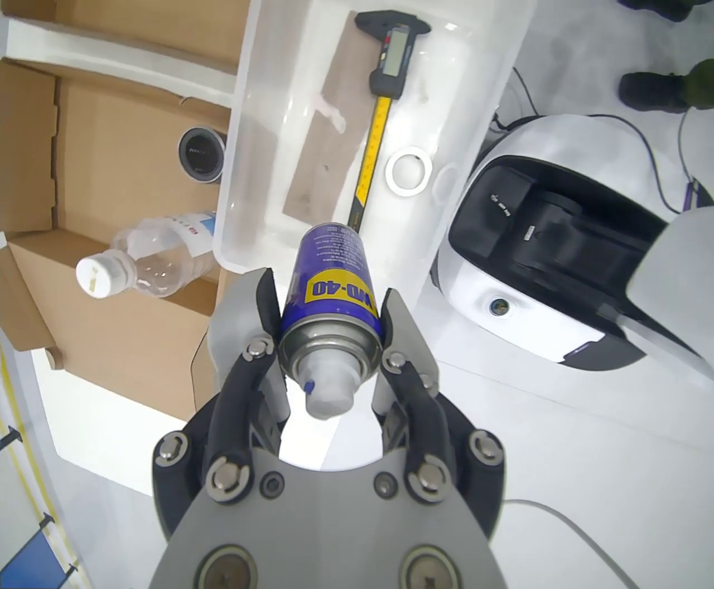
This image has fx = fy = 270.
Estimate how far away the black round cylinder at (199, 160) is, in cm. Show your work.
Real size ≈ 4.9 cm
Edge pixels: (198, 181), (203, 127)
Size in the image = √((203 − 198)² + (181 − 127)²) = 54 px
Depth = focal length × real size ÷ size in the image = 270 × 4.9 ÷ 54 = 24.5 cm
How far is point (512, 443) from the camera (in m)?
1.252
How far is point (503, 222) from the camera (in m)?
0.749
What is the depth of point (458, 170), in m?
0.229
